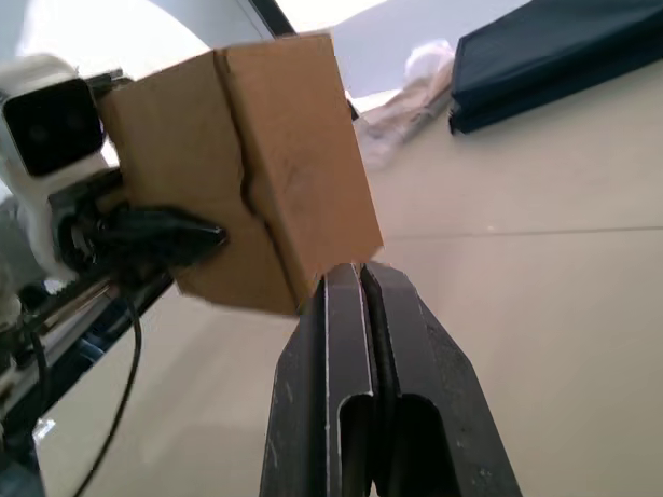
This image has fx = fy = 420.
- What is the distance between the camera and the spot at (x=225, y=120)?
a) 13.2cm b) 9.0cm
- a
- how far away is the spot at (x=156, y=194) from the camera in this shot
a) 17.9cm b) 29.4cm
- a
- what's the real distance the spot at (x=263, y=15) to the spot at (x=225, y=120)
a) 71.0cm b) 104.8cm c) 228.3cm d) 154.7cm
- b
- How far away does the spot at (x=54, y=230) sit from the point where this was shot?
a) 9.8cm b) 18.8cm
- b
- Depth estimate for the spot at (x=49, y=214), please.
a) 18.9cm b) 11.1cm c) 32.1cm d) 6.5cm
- a
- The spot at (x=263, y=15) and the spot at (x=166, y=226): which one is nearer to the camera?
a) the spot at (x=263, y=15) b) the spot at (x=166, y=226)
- b
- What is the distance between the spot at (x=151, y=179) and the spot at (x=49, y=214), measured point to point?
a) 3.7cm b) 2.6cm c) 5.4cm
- c
